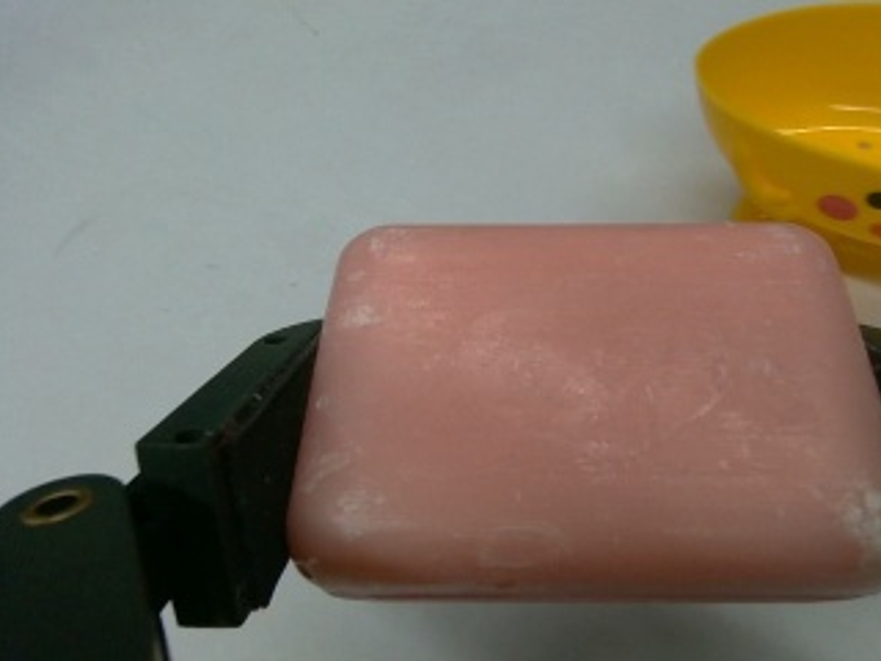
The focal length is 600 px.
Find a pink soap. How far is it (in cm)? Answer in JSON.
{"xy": [598, 433], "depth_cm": 6.9}
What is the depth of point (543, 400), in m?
0.071
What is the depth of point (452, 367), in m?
0.073
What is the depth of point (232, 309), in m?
0.209
